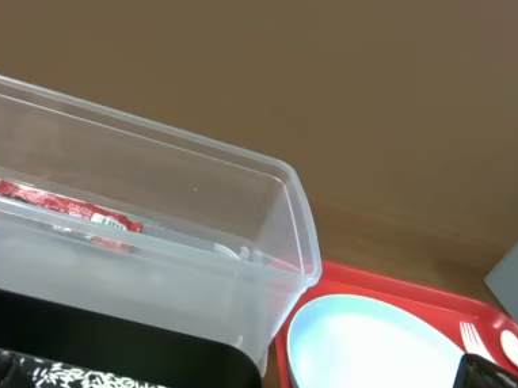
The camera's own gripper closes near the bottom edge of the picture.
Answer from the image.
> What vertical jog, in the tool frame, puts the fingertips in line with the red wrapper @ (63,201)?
Shift 9.1 centimetres down.
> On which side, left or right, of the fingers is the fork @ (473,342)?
It's right for the fork @ (473,342).
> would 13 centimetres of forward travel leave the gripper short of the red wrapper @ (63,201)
yep
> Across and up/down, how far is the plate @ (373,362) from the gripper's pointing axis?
Move 10.8 centimetres right and 19.6 centimetres down.
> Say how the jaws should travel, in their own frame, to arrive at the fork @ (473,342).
The gripper should go 22.8 centimetres right, 22.7 centimetres down and 26.7 centimetres forward.
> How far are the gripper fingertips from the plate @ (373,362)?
It's 30.5 centimetres.
